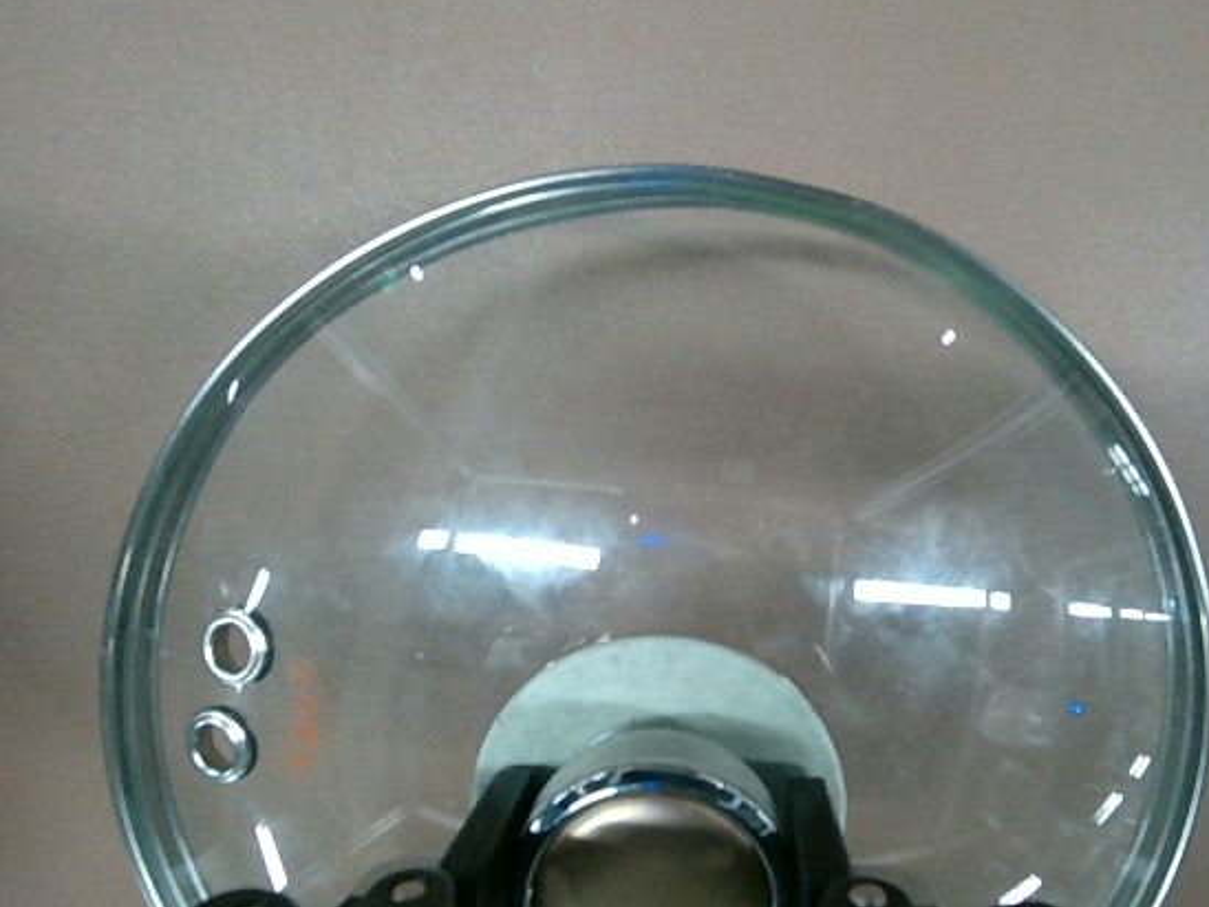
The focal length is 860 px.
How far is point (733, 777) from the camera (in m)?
0.13
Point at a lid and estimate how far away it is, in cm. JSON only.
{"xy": [733, 413], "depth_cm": 23.9}
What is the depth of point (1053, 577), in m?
0.22
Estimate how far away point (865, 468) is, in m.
0.24
